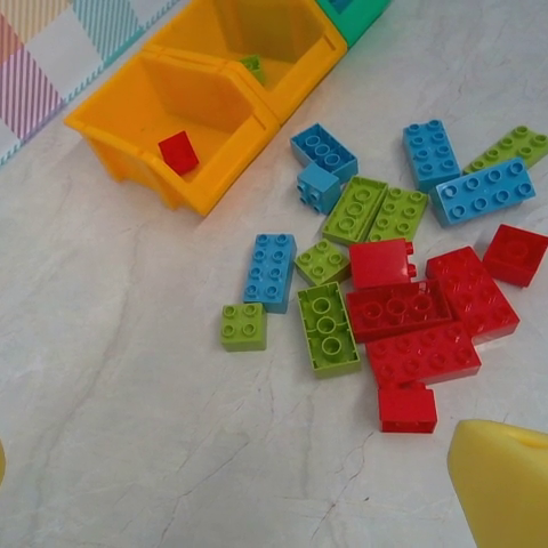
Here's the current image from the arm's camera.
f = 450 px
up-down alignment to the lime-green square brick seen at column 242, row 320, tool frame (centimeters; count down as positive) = 10.8
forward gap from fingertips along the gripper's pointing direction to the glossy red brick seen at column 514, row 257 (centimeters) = 20.7
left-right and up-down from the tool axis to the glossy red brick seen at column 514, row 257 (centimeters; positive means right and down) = (19.7, 4.8)
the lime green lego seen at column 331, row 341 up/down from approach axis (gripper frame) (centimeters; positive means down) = 10.6
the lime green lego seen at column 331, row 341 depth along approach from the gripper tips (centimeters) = 19.2
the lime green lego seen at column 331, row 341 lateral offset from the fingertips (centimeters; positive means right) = 7.6
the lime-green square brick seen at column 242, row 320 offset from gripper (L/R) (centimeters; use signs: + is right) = 1.6
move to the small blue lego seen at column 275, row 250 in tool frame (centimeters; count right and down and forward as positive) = (4.3, 6.7, 26.4)
